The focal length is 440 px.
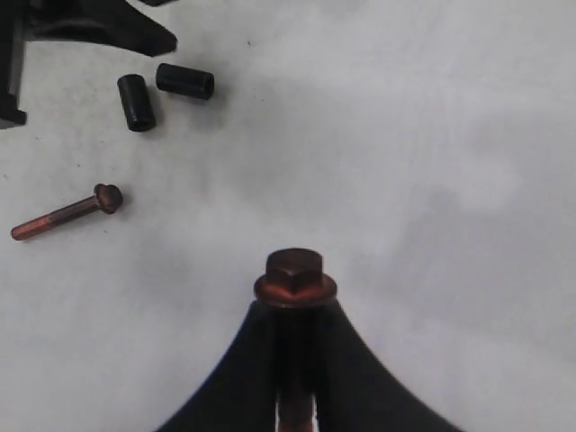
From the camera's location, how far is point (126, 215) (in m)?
0.28

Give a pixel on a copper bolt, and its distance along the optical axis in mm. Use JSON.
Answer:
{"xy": [296, 278], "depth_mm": 95}

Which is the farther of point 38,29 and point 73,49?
point 73,49

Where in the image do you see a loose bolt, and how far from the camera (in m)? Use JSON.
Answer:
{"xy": [63, 215], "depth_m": 0.274}

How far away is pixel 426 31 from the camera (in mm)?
275

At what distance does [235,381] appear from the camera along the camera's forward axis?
0.259 feet

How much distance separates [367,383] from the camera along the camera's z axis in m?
0.08

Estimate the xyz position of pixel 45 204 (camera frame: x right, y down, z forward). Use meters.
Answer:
(-0.159, 0.005, 0.288)

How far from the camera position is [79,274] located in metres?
0.28

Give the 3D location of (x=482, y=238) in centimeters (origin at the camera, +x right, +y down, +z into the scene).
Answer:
(11.1, 2.4, 25.6)

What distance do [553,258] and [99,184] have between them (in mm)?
269

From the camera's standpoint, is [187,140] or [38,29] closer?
[38,29]

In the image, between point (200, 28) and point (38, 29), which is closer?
point (38, 29)

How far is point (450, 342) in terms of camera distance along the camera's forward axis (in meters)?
0.25

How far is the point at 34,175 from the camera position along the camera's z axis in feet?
0.95

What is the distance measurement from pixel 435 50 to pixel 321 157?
9.5cm

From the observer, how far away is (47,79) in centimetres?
29.9

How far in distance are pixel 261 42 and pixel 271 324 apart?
8.99 inches

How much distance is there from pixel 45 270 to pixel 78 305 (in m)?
0.03
